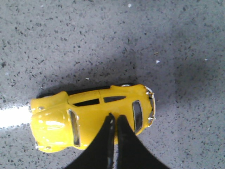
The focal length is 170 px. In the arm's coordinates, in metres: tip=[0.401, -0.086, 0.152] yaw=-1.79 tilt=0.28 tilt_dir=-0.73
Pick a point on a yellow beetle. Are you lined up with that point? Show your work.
Yellow beetle: pixel (95, 112)
Spot straight below the gripper: (106, 107)
Offset right in the picture ≈ -0.012 m
Offset up in the picture ≈ 0.009 m (as if seen from straight overhead; perspective puts the point's pixel below the landing spot)
Picture right, in the arm's axes = (cos(yaw), sin(yaw)) = (cos(-1.79), sin(-1.79)) = (-0.217, -0.976)
Picture up, in the arm's axes = (-sin(yaw), cos(yaw)) = (0.976, -0.217)
Move = offset right × picture right + offset up × picture up = -0.012 × (-0.217, -0.976) + 0.009 × (0.976, -0.217) = (0.011, 0.010) m
Goal = tip + move = (0.401, -0.086) + (0.011, 0.010) = (0.412, -0.076) m
Distance to move = √(0.011² + 0.010²) = 0.015 m
Lined up (within 0.02 m)? 0.015 < 0.02, so yes
